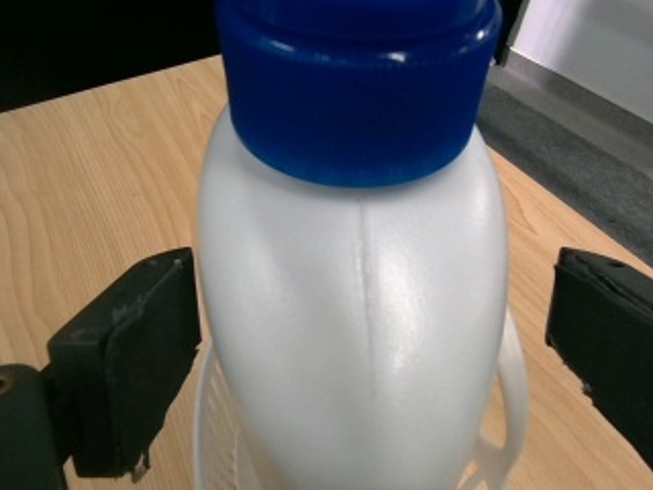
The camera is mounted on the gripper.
1. Can you estimate how far pixel (637,174) is from pixel (600,39)?
[a] 91 centimeters [b] 44 centimeters [c] 21 centimeters
b
2. closer one? pixel (641,39) / pixel (158,129)
[a] pixel (158,129) [b] pixel (641,39)
a
3. Which one's further back, pixel (72,411) or pixel (578,139)?
[a] pixel (72,411) [b] pixel (578,139)
b
